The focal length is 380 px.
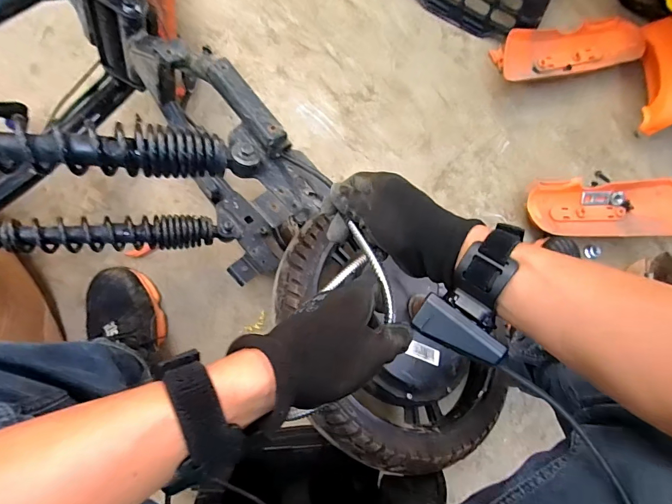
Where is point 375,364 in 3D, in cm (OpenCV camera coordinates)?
(2.7, 7.6, 25.7)

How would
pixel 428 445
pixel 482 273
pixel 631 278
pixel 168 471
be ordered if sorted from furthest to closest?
pixel 428 445, pixel 482 273, pixel 631 278, pixel 168 471

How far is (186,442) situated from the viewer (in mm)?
194

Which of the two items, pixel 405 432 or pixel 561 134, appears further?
pixel 561 134

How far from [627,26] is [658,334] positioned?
87.1cm

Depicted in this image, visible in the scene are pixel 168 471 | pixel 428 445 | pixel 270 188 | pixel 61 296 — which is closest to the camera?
pixel 168 471

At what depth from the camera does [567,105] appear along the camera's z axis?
75.4 centimetres

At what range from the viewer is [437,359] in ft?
1.659

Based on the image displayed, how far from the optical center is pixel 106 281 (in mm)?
579

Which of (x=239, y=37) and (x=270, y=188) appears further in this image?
(x=239, y=37)

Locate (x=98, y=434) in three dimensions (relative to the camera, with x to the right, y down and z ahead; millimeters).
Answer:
(-107, 83, 176)

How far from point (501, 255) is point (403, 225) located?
77 millimetres

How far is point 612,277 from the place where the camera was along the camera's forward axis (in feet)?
0.737

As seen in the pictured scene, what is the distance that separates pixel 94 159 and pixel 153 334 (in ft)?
1.039

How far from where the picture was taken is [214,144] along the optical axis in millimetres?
374

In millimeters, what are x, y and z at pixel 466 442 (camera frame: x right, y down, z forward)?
(168, 244, 478)

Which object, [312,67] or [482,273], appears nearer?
[482,273]

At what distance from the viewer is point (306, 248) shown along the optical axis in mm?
492

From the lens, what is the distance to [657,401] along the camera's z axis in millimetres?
197

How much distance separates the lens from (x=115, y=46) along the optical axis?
51.9cm

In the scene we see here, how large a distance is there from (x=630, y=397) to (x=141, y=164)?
15.89 inches

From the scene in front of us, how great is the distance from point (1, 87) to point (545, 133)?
966 millimetres

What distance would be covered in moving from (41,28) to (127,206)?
0.334 metres
